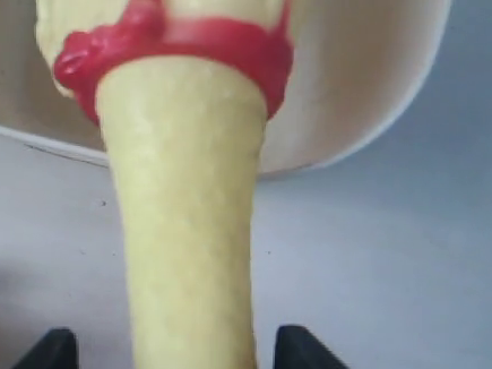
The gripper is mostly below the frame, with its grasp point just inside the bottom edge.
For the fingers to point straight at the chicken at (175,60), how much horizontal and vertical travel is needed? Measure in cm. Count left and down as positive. (-0.1, -6.1)
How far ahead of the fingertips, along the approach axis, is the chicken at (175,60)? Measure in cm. 2.7
